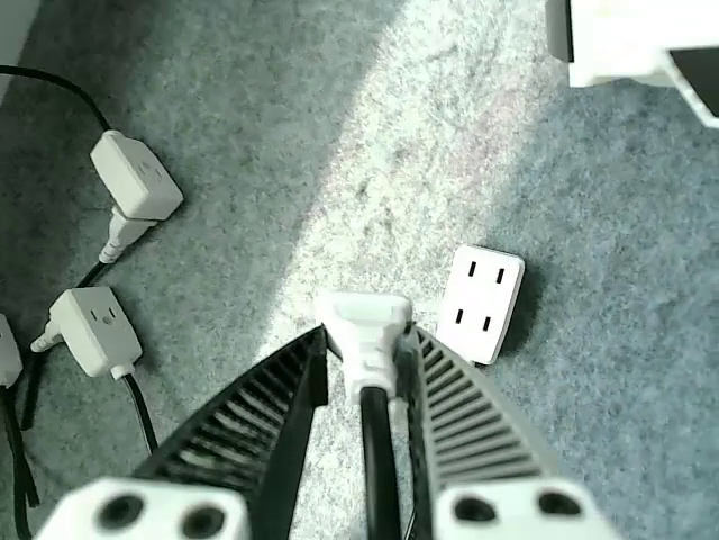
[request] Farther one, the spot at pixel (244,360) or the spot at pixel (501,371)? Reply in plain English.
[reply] Given the spot at pixel (244,360) and the spot at pixel (501,371), the farther one from the lens is the spot at pixel (244,360).
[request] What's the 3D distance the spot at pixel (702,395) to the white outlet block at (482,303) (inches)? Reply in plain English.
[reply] Measured point to point, the spot at pixel (702,395) and the white outlet block at (482,303) are 3.8 inches apart.
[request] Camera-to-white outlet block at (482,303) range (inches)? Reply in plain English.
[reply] The depth at the white outlet block at (482,303) is 8.6 inches.
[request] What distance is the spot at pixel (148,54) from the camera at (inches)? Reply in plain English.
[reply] The range from the camera to the spot at pixel (148,54) is 12.2 inches.
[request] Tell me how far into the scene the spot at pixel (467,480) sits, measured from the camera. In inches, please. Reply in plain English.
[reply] The spot at pixel (467,480) sits 3.2 inches from the camera.
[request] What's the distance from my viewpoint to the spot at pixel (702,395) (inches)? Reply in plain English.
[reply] The camera sees the spot at pixel (702,395) at a depth of 8.3 inches.
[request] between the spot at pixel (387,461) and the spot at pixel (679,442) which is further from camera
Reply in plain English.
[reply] In terms of distance to the camera, between the spot at pixel (387,461) and the spot at pixel (679,442) the larger belongs to the spot at pixel (679,442).
